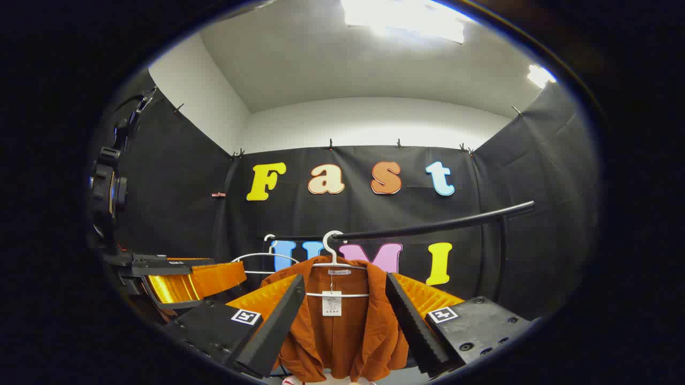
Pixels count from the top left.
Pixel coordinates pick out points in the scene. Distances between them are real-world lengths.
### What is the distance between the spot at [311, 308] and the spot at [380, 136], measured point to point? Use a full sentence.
The distance separating the spot at [311, 308] and the spot at [380, 136] is roughly 178.4 cm.

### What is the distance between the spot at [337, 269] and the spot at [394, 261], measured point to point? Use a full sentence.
The distance separating the spot at [337, 269] and the spot at [394, 261] is roughly 55.4 cm.

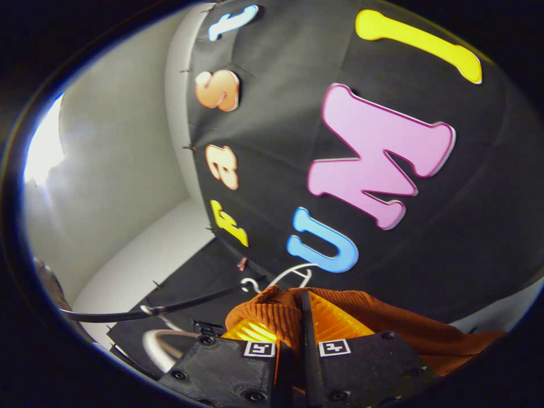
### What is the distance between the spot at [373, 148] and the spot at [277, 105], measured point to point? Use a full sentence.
The distance separating the spot at [373, 148] and the spot at [277, 105] is roughly 29.1 cm.

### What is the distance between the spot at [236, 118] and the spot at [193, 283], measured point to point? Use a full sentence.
The distance separating the spot at [236, 118] and the spot at [193, 283] is roughly 135.5 cm.

